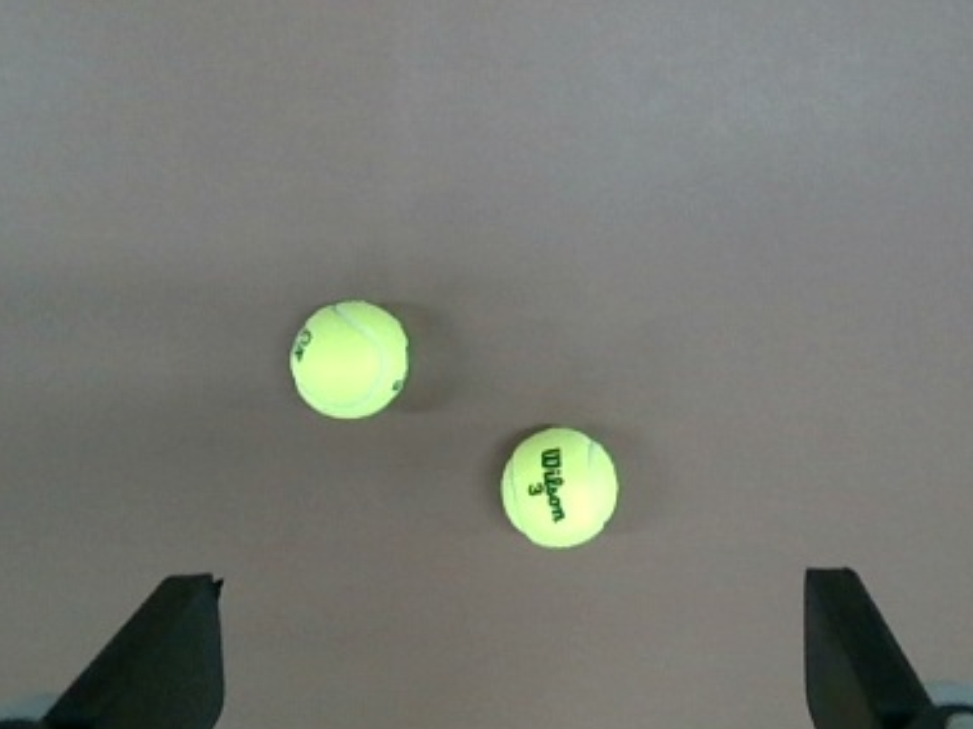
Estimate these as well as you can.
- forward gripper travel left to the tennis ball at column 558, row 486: 386 millimeters
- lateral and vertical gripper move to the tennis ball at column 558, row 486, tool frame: 3 millimeters right, then 132 millimeters down
